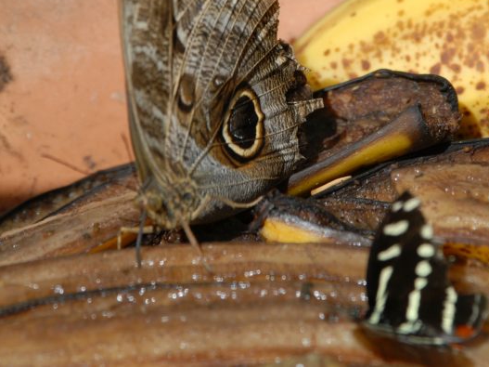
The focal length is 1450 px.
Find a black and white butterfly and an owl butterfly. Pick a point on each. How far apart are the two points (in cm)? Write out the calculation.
Black and white butterfly: at (417, 283), depth ≈ 26.6 cm
Owl butterfly: at (199, 64), depth ≈ 31.0 cm
Difference across the image ≈ 5.8 cm
Depth difference = 31.0 − 26.6 = 4.4 cm
Total distance = √(difference across the image² + depth difference²) = √(5.8² + 4.4²) = 7.3 cm
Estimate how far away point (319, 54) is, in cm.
35.2
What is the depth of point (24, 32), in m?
0.358
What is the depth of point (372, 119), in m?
0.331
